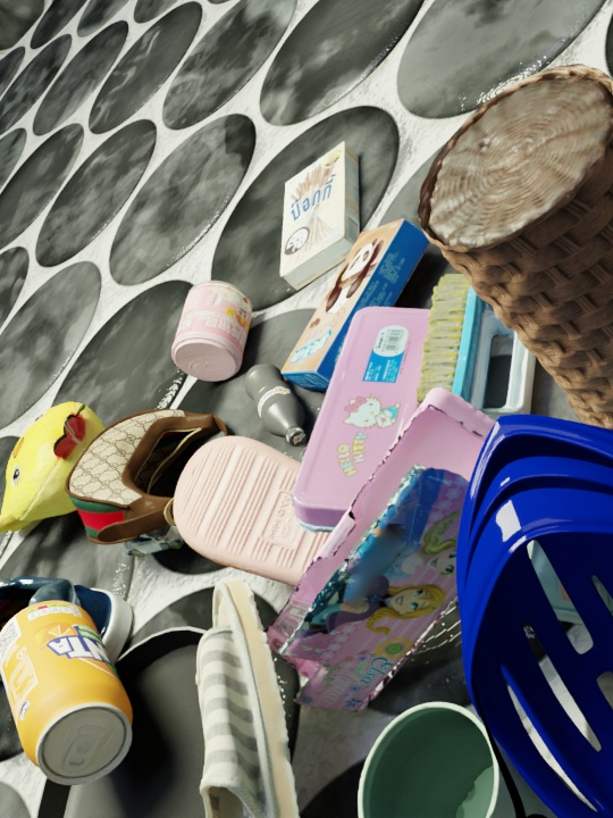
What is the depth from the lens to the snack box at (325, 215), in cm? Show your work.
Edge pixels: (343, 142), (296, 289)
True size across the line of sight ≈ 15.4 cm
Size in pixels = √((343 − 296)² + (289 − 142)²) = 154 px
Focal length ≈ 1040 px
Distance = focal length × true size / size in pixels = 1040 × 15.4 / 154 = 104.0 cm
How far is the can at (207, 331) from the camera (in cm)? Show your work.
Edge pixels: (222, 281), (200, 380)
True size across the line of sight ≈ 9.8 cm
Size in pixels = √((222 − 200)² + (380 − 281)²) = 101 px
Distance = focal length × true size / size in pixels = 1040 × 9.8 / 101 = 100.9 cm
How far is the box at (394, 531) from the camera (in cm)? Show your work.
Edge pixels: (492, 418), (302, 703)
True size across the line of sight ≈ 19.8 cm
Size in pixels = √((492 − 302)² + (703 − 418)²) = 343 px
Distance = focal length × true size / size in pixels = 1040 × 19.8 / 343 = 60.0 cm
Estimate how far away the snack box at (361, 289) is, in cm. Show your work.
Edge pixels: (406, 220), (307, 389)
True size across the line of sight ≈ 16.6 cm
Size in pixels = √((406 − 307)² + (389 − 220)²) = 196 px
Distance = focal length × true size / size in pixels = 1040 × 16.6 / 196 = 88.1 cm
